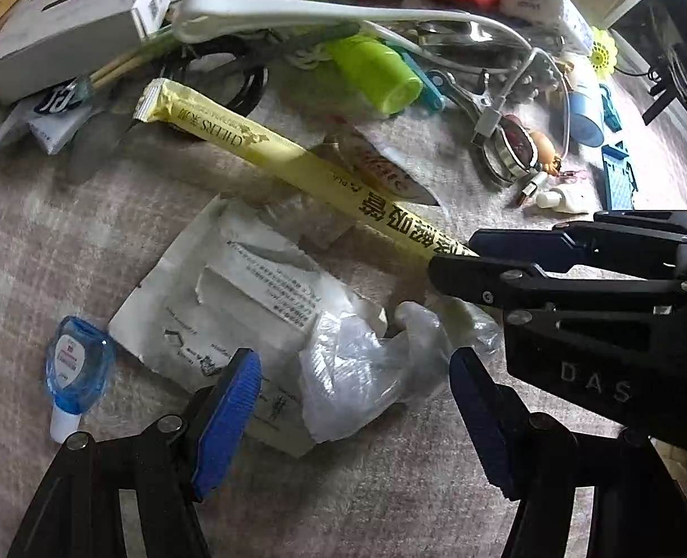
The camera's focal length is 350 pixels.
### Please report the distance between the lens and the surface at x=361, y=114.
17.2 cm

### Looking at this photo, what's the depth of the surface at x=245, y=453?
13.7 cm

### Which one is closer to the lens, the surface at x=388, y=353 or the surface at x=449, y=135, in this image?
the surface at x=388, y=353

